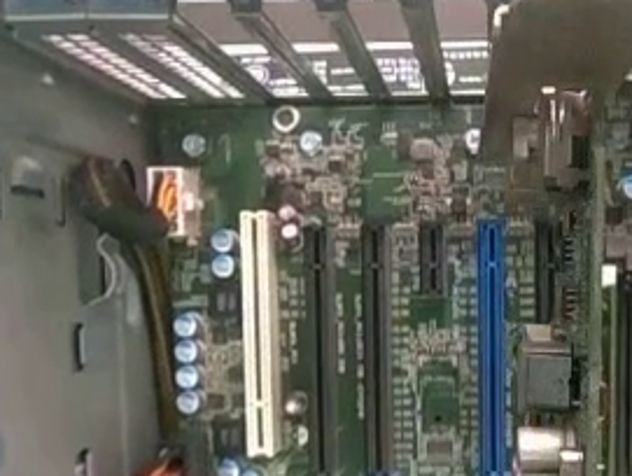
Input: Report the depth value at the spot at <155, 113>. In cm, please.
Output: Roughly 34.9 cm from the viewpoint.
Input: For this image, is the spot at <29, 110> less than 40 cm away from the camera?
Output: Yep.
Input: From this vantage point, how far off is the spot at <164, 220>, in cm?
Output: That's 30.5 cm.
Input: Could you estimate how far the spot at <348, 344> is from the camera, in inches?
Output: About 13.1 in.
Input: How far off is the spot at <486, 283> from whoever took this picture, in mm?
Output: Somewhere near 321 mm.
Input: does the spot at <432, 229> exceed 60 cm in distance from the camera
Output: Nope.
